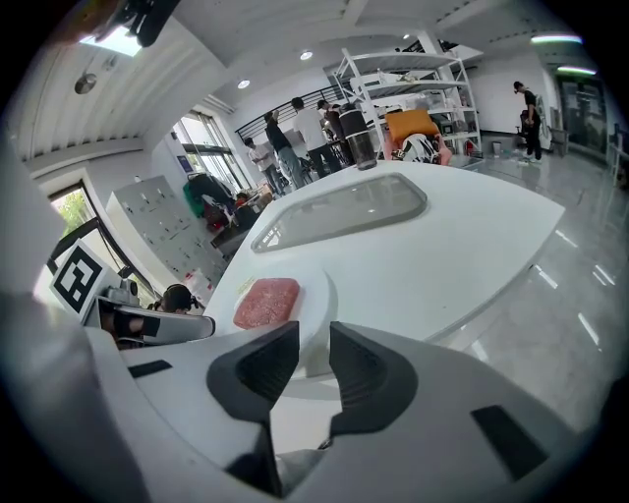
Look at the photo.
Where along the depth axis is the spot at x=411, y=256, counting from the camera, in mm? 139 mm.
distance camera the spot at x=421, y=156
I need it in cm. 107.8 cm.
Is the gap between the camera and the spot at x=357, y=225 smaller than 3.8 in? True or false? False.
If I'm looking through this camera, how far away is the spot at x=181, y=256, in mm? 1564 mm.
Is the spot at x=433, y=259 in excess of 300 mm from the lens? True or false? False.
